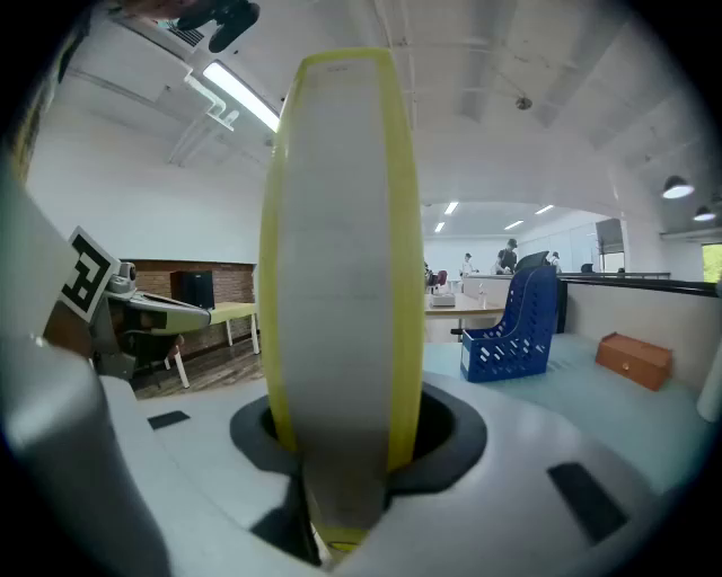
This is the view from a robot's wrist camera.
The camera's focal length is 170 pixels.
Which is farther from the spot the photo was taken from, point (472, 316) or the folder at (340, 260)? Answer in JSON.
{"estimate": "point (472, 316)"}
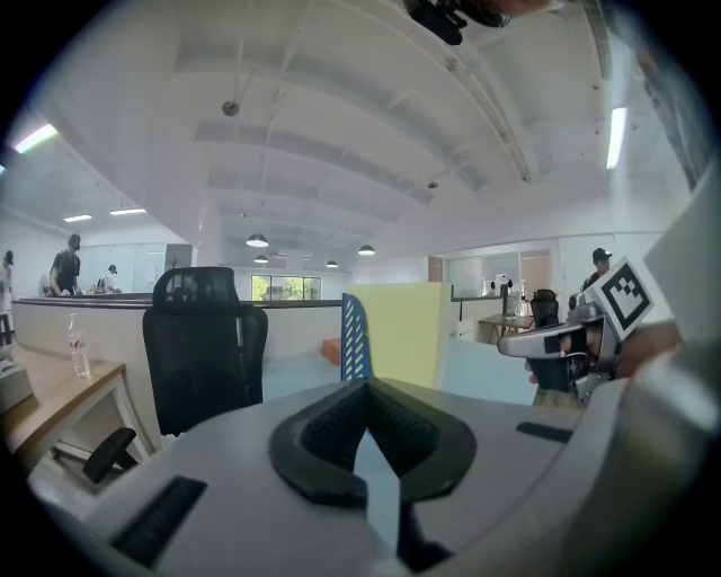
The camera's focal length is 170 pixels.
Which is farther from the spot the photo was taken from, the folder at (404, 334) or point (398, 163)? Answer in JSON.
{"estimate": "point (398, 163)"}
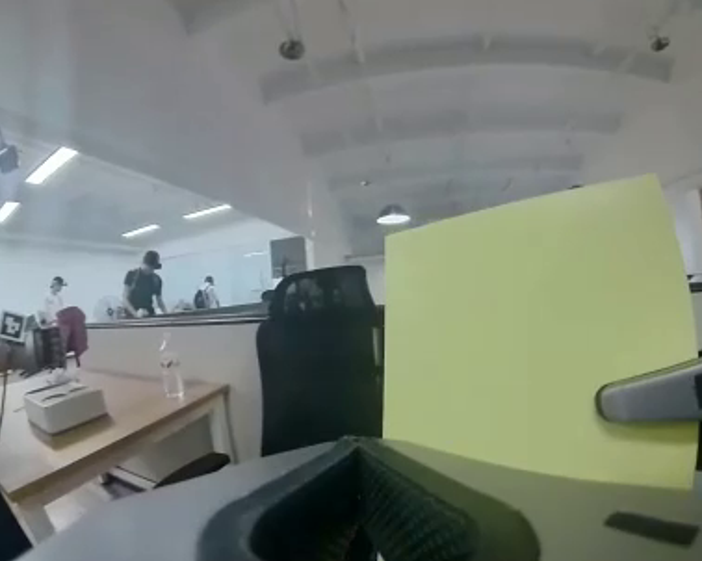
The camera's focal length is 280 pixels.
Which is farther from the spot the photo was taken from, point (160, 467) or point (524, 64)? Answer in JSON.
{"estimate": "point (524, 64)"}
